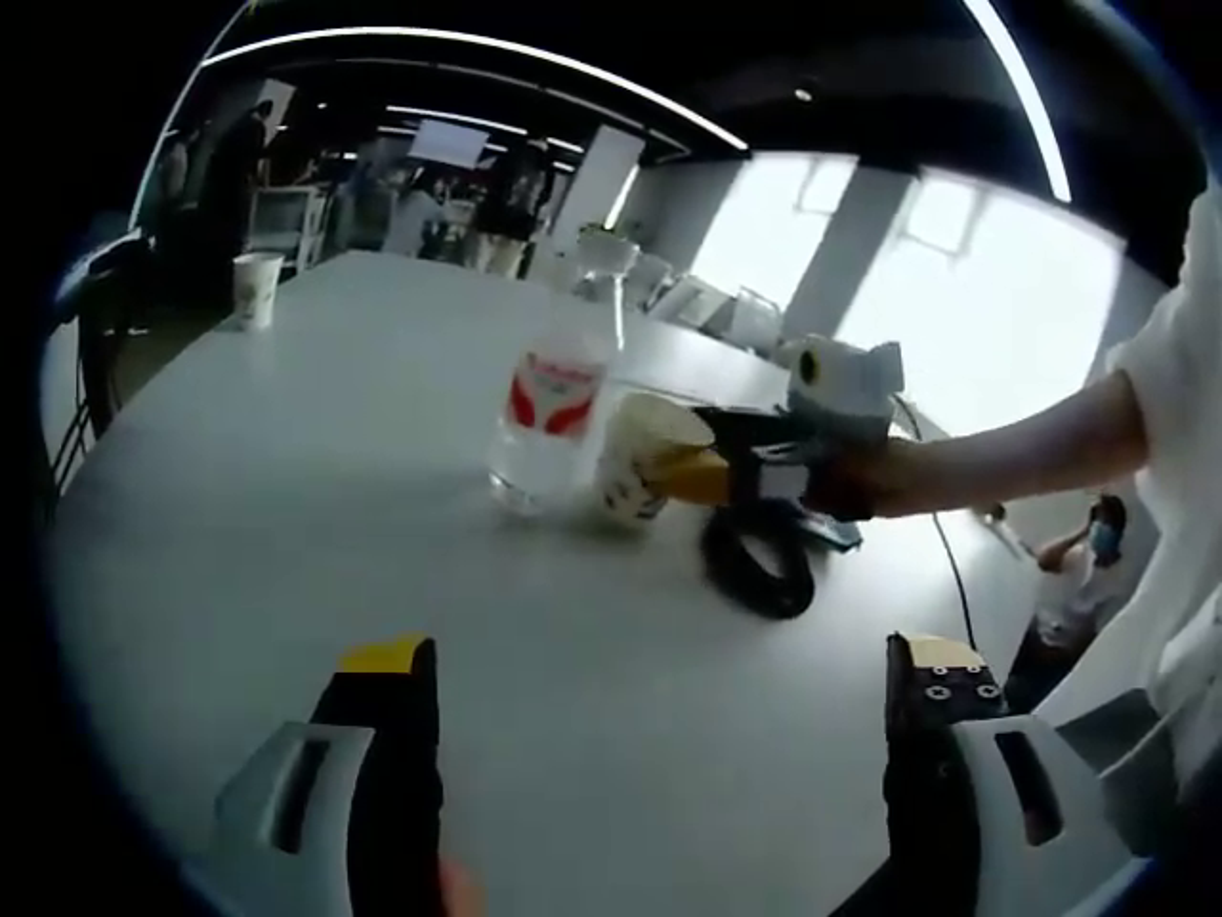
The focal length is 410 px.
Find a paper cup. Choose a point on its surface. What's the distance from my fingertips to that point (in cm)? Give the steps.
Where the fingertips would meet: at (641, 626), depth ≈ 12.4 cm
Paper cup: at (652, 430), depth ≈ 25.7 cm
Forward = object depth − fingertip depth = 25.7 − 12.4 = 13.3 cm
Right of the fingertips ≈ 0.4 cm
Down from the fingertips ≈ -7.6 cm
Distance = √(forward² + right² + down²) = √(13.3² + 0.4² + (-7.6)²) = 15.3 cm
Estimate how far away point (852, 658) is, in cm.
25.9
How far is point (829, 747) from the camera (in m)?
0.18
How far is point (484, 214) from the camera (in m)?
2.04
